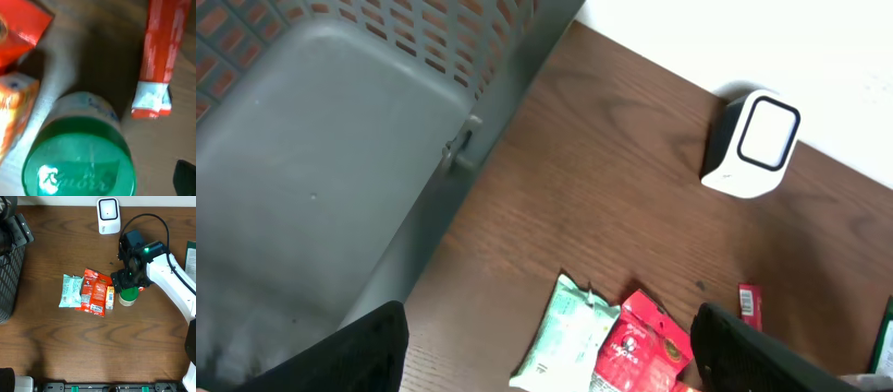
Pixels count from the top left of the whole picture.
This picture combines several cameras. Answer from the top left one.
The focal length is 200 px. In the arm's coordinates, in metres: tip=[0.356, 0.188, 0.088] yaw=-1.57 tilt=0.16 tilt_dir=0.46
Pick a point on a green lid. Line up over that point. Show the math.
Green lid: pixel (79, 179)
Where the gripper would land: (73, 175)
Gap right in the image ≈ 0.003 m
Gap up in the image ≈ -0.003 m
Image right, in the arm's axes = (cos(yaw), sin(yaw)) = (cos(-1.57), sin(-1.57)) = (0.001, -1.000)
Image up, in the arm's axes = (-sin(yaw), cos(yaw)) = (1.000, 0.001)
Move = gap right * image right + gap up * image up = 0.003 * (0.001, -1.000) + (-0.003) * (1.000, 0.001) = (-0.003, -0.003) m
New position = tip + move = (0.356, 0.188) + (-0.003, -0.003) = (0.353, 0.185) m
Length of the move = sqrt((-0.003)^2 + (-0.003)^2) = 0.004 m
Lined up before moving (within 0.02 m)? 0.004 < 0.02, so yes
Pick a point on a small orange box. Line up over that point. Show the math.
Small orange box: pixel (1, 122)
Where the gripper would land: (73, 175)
Gap right in the image ≈ -0.053 m
Gap up in the image ≈ 0.012 m
Image right, in the arm's axes = (cos(yaw), sin(yaw)) = (cos(-1.57), sin(-1.57)) = (0.001, -1.000)
Image up, in the arm's axes = (-sin(yaw), cos(yaw)) = (1.000, 0.001)
Move = gap right * image right + gap up * image up = -0.053 * (0.001, -1.000) + 0.012 * (1.000, 0.001) = (0.012, 0.053) m
New position = tip + move = (0.356, 0.188) + (0.012, 0.053) = (0.368, 0.241) m
Length of the move = sqrt(0.012^2 + 0.053^2) = 0.054 m
Lined up before moving (within 0.02 m)? 0.054 >= 0.02, so no
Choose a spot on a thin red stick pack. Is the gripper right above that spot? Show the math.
Thin red stick pack: pixel (160, 55)
Where the gripper would land: (73, 175)
Gap right in the image ≈ 0.062 m
Gap up in the image ≈ 0.057 m
Image right, in the arm's axes = (cos(yaw), sin(yaw)) = (cos(-1.57), sin(-1.57)) = (0.001, -1.000)
Image up, in the arm's axes = (-sin(yaw), cos(yaw)) = (1.000, 0.001)
Move = gap right * image right + gap up * image up = 0.062 * (0.001, -1.000) + 0.057 * (1.000, 0.001) = (0.057, -0.062) m
New position = tip + move = (0.356, 0.188) + (0.057, -0.062) = (0.413, 0.126) m
Length of the move = sqrt(0.057^2 + (-0.062)^2) = 0.084 m
Lined up (within 0.02 m)? 0.084 >= 0.02, so no
